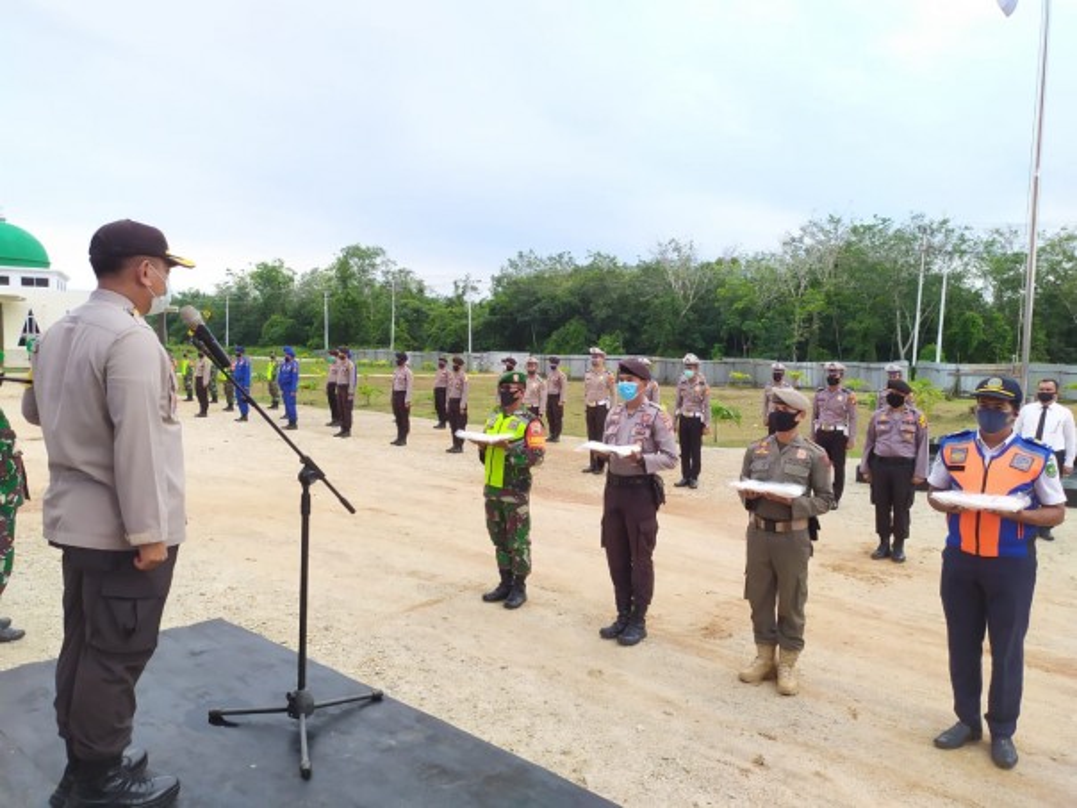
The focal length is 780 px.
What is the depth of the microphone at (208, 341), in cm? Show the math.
Edges: (183, 306), (224, 370)
Actual size across the view: about 28.6 cm
Apparent size = sqrt((224 - 183)^2 + (370 - 306)^2) = 76 px
Depth = focal length * actual size / apparent size = 780 * 28.6 / 76 = 293.5 cm
